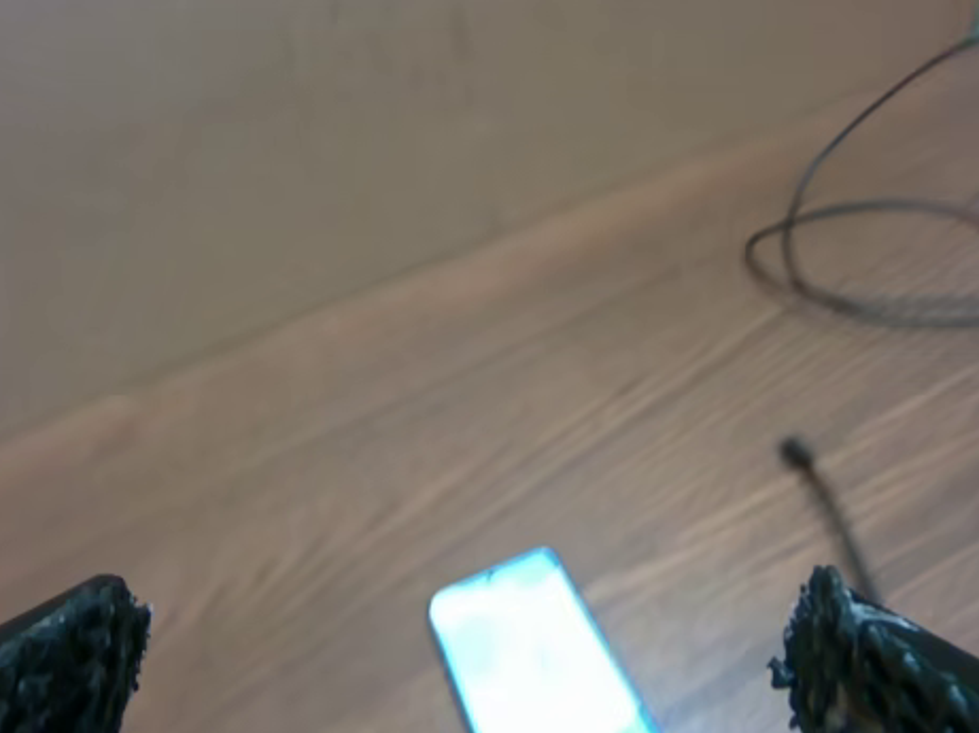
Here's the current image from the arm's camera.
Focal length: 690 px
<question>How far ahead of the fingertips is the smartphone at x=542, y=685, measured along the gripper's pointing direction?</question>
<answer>6.3 in</answer>
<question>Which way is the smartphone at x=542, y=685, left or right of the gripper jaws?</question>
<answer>right</answer>
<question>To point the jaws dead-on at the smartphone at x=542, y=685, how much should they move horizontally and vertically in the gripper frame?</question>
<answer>right: 1.3 in, down: 8.3 in</answer>
